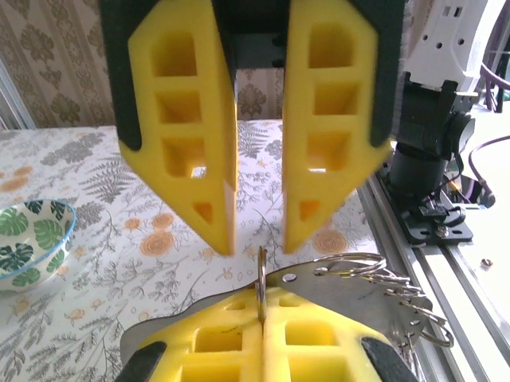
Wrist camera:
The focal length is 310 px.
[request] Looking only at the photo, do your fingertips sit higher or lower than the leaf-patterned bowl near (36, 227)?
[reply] The fingertips are lower in the photo.
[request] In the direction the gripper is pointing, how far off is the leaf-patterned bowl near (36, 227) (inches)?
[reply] About 9.4 in along the axis.
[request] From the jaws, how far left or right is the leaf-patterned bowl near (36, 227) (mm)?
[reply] 264 mm to the left, more or less.
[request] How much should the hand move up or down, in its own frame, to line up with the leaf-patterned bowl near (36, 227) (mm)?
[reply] Go 125 mm down.
